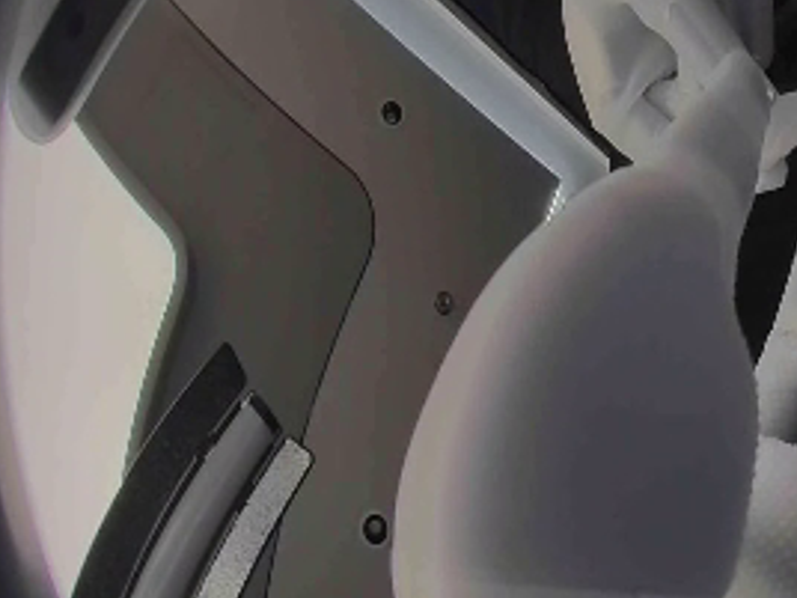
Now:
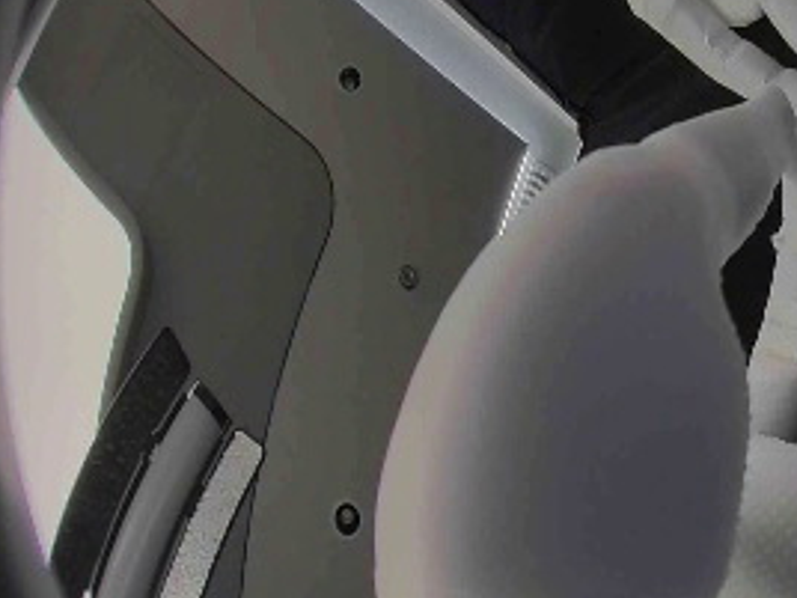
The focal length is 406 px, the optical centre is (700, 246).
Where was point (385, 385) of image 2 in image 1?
[418, 404]
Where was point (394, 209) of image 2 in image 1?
[432, 238]
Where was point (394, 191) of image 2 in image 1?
[432, 221]
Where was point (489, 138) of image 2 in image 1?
[523, 173]
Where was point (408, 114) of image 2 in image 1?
[447, 149]
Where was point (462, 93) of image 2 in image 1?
[499, 130]
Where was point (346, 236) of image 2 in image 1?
[385, 261]
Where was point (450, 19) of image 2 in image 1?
[488, 59]
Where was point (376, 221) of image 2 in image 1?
[414, 249]
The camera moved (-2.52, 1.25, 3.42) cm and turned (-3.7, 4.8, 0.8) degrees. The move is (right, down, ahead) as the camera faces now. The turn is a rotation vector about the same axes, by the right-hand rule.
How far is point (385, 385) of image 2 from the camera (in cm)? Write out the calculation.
Match in image 1: (418, 404)
Lens distortion: too large to triangulate
Estimated depth: about 99.4 cm
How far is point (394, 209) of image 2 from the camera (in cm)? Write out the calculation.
Match in image 1: (432, 238)
Lens distortion: too large to triangulate
Estimated depth: about 106.8 cm
